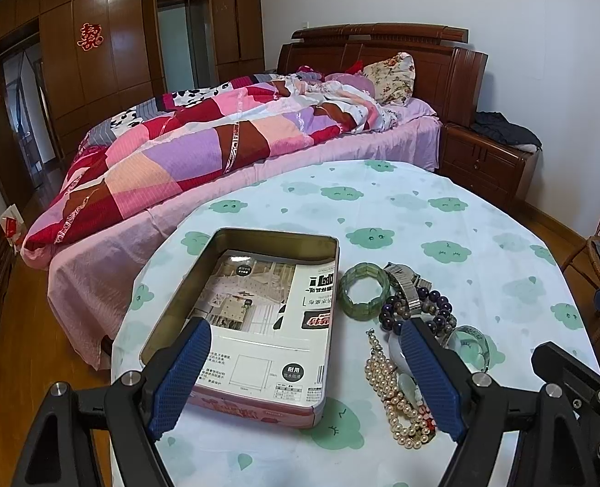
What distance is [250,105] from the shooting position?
3.840ft

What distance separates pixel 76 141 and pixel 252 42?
2.388 metres

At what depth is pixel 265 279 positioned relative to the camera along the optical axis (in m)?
0.329

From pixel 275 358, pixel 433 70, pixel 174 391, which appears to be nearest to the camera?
pixel 174 391

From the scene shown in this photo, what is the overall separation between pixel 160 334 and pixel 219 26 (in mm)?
3467

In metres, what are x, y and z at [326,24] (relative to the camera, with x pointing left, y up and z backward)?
(-0.236, 2.048, -2.048)

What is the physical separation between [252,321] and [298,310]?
0.050m

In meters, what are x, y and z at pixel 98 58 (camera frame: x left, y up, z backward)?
(2.122, 1.939, -1.891)

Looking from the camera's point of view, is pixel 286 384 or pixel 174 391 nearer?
pixel 174 391

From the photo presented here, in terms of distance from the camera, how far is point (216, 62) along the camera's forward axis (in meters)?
2.659

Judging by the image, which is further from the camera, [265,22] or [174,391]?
[265,22]

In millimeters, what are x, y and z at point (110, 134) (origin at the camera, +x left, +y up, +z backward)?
(1062, 609, -1226)

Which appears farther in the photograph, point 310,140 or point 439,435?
point 310,140

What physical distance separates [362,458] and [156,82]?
334.0 centimetres

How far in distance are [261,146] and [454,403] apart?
3.270 feet

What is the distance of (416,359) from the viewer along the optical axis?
0.095 metres

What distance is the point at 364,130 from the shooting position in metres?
1.219

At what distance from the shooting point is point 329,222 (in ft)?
1.364

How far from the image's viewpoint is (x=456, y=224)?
390 mm

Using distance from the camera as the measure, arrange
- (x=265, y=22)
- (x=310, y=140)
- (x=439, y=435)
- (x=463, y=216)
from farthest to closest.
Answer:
1. (x=265, y=22)
2. (x=310, y=140)
3. (x=463, y=216)
4. (x=439, y=435)

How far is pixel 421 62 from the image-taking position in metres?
1.370

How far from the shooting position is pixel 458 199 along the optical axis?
1.431ft

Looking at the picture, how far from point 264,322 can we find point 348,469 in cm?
16.7
